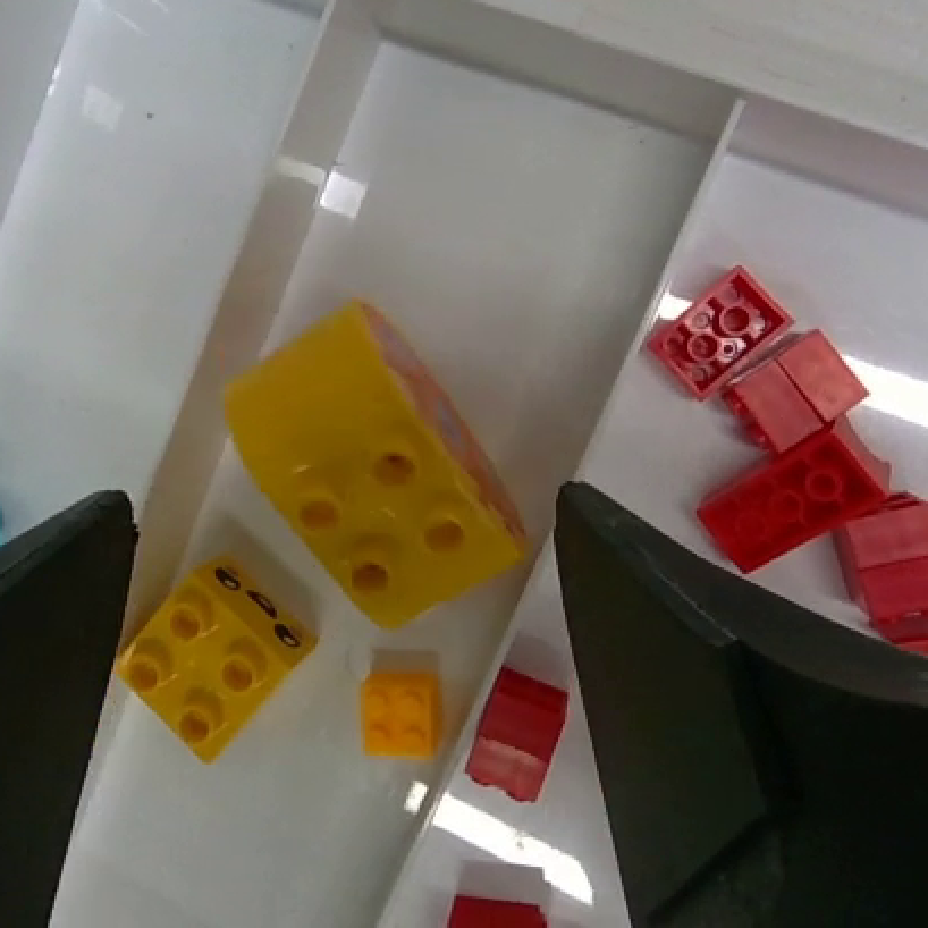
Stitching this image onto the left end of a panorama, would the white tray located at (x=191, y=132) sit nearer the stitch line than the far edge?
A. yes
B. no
B
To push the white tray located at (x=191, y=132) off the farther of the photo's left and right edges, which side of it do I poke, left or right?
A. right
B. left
B
